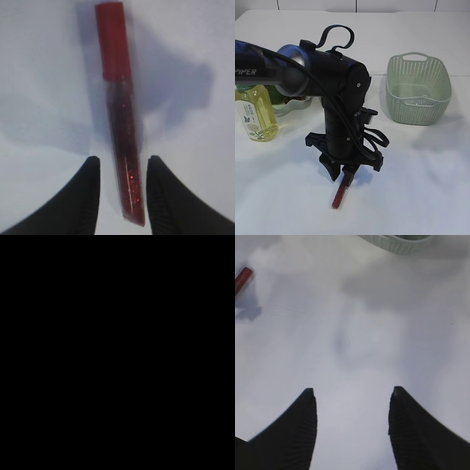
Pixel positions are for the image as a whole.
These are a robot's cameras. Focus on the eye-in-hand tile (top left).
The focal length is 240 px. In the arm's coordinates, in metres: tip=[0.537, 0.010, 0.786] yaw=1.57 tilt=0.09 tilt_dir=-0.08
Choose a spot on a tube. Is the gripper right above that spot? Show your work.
Tube: pixel (118, 112)
Going straight down, the gripper lands at: (124, 155)
Error right in the picture ≈ -0.004 m
Error up in the picture ≈ 0.026 m
Picture right, in the arm's axes = (cos(yaw), sin(yaw)) = (cos(1.57), sin(1.57)) = (0.001, 1.000)
Picture up, in the arm's axes = (-sin(yaw), cos(yaw)) = (-1.000, 0.001)
Move = error right · picture right + error up · picture up = -0.004 · (0.001, 1.000) + 0.026 · (-1.000, 0.001) = (-0.026, -0.004) m
New position = tip + move = (0.537, 0.010) + (-0.026, -0.004) = (0.511, 0.006) m
Length of the move = √((-0.026)² + (-0.004)²) = 0.026 m
Lined up (within 0.02 m)? 0.026 ≥ 0.02, so no
